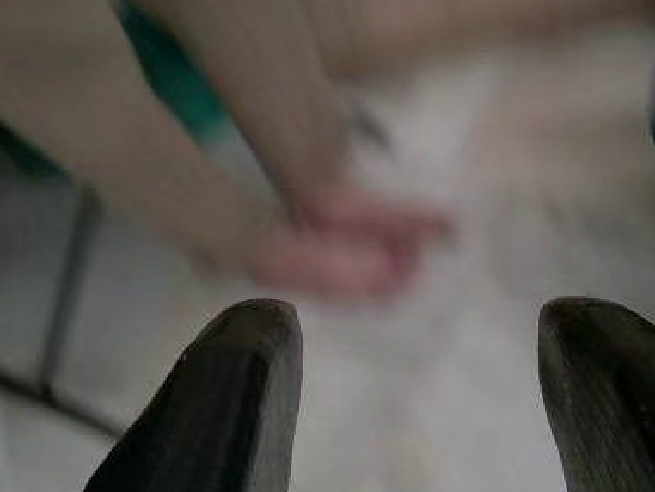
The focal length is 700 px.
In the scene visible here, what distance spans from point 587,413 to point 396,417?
2.368ft

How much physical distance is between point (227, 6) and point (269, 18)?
5.5cm

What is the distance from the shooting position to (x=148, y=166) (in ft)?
2.181

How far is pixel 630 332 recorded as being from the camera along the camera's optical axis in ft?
0.256

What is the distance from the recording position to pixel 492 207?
91.8cm

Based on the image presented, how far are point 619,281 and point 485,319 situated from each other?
0.169 metres

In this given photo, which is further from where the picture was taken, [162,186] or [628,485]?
[162,186]

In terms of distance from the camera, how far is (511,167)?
949mm

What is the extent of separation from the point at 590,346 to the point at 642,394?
13 mm

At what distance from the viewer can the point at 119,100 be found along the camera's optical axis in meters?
0.619

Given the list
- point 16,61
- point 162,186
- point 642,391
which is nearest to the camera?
point 642,391

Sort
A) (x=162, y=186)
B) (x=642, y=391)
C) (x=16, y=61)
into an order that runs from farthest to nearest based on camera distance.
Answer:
(x=162, y=186) > (x=16, y=61) > (x=642, y=391)

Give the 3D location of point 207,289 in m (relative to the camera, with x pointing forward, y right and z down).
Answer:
(0.961, -0.162, 0.060)

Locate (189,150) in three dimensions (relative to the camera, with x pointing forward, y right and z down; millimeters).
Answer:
(719, -138, -95)

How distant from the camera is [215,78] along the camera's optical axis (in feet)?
2.436

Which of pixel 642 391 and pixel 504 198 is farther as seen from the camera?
pixel 504 198

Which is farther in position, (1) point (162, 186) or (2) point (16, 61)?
(1) point (162, 186)

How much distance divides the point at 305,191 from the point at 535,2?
457mm

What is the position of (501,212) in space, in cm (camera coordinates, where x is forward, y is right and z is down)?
(90.9, 22.7, -4.3)

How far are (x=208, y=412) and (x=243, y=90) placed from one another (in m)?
0.714

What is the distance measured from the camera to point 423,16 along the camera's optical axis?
1.021 meters

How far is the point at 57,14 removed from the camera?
1.805ft

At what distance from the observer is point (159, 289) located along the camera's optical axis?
981mm
